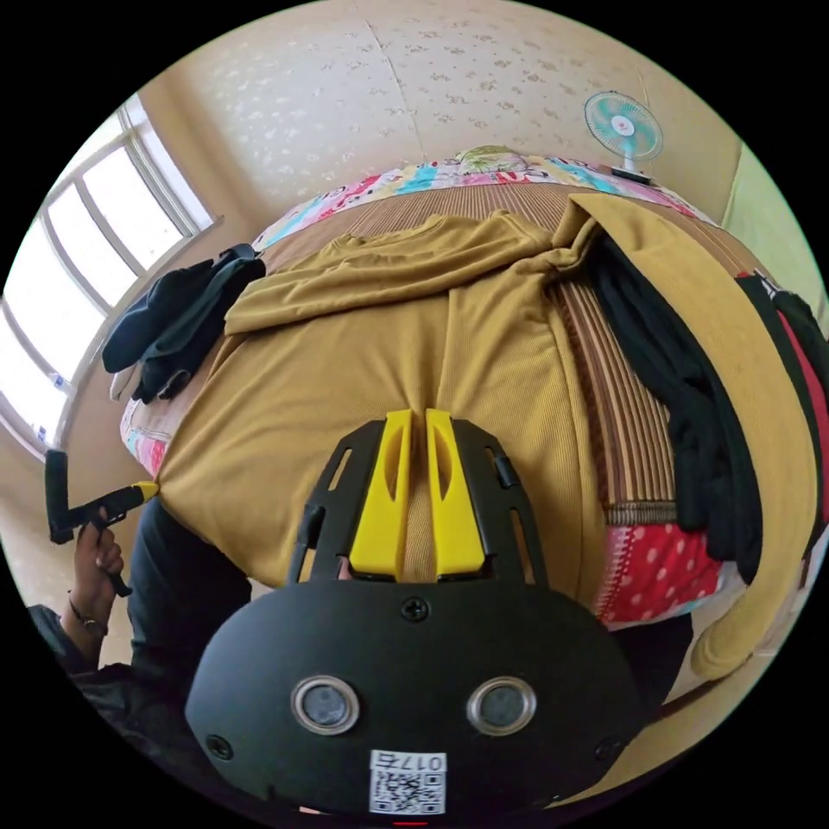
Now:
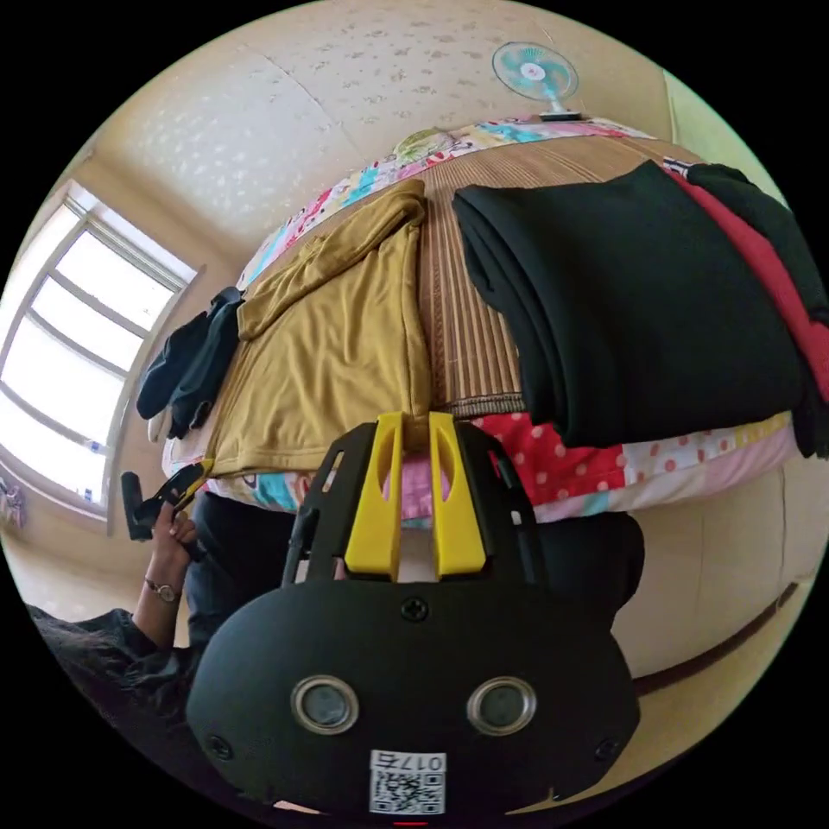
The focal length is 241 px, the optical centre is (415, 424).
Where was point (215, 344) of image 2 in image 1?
[212, 302]
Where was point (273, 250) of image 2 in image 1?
[301, 219]
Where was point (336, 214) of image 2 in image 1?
[386, 200]
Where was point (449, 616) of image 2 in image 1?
on the gripper
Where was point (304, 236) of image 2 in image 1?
[344, 212]
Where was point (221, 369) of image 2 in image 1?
[213, 333]
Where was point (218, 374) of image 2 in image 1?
[208, 338]
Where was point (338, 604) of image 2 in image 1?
on the gripper
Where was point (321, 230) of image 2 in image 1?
[370, 210]
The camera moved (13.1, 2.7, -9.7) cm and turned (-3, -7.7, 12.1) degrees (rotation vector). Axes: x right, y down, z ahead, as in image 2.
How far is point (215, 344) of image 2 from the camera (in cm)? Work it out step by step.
Same point in image 1: (212, 302)
Lens distortion: too large to triangulate
Depth ≈ 55.1 cm
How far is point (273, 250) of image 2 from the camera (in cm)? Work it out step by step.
Same point in image 1: (301, 219)
Lens distortion: too large to triangulate
Depth ≈ 98.5 cm
